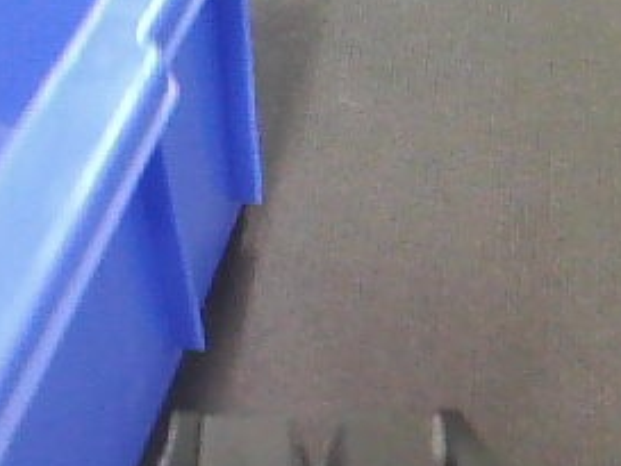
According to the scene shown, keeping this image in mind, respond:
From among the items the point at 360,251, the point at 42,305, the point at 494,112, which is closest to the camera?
the point at 42,305

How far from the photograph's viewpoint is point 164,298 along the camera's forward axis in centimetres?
35.0

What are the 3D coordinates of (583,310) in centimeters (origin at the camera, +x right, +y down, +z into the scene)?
(9.8, 2.8, 40.6)

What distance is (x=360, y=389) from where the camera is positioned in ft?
1.28

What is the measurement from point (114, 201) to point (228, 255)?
191mm

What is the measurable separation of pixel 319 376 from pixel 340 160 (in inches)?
3.89

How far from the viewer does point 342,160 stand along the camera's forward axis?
0.45 meters

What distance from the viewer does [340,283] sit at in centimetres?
41.5

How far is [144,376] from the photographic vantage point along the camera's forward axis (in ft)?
1.14

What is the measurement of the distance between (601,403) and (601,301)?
4.1 centimetres

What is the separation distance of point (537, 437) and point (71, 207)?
0.694 ft

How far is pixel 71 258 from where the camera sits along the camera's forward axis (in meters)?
0.22

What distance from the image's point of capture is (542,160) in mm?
449

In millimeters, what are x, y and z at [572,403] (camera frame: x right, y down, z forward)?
(88, 57, 384)

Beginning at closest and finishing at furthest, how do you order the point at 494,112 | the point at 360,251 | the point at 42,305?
the point at 42,305 → the point at 360,251 → the point at 494,112

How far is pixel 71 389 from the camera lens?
281 mm

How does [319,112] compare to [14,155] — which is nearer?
[14,155]

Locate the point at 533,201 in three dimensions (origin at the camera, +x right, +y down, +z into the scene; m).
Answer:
(0.086, -0.012, 0.436)

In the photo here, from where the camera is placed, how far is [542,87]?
47.2 cm

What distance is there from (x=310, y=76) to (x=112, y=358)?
0.20 metres

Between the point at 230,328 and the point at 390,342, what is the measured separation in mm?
57

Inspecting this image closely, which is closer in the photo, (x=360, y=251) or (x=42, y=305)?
(x=42, y=305)
